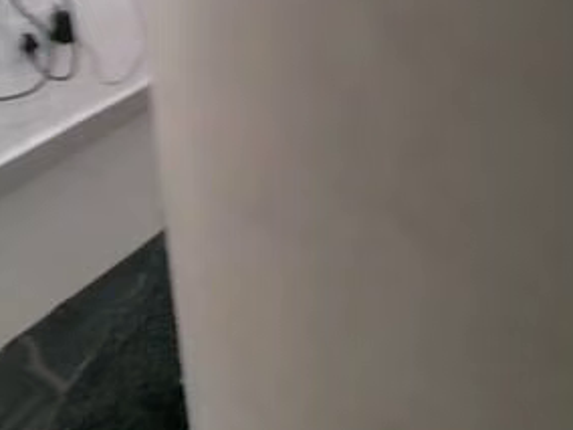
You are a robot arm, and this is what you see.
range to the spot at (x=253, y=317): 2.3 inches
3D dist the spot at (x=412, y=114) to the spot at (x=559, y=21): 0.4 inches
the spot at (x=525, y=259) range from camera: 1.9 inches
the spot at (x=412, y=114) distance from lens: 1.8 inches
the spot at (x=200, y=206) distance from viewpoint: 2.3 inches
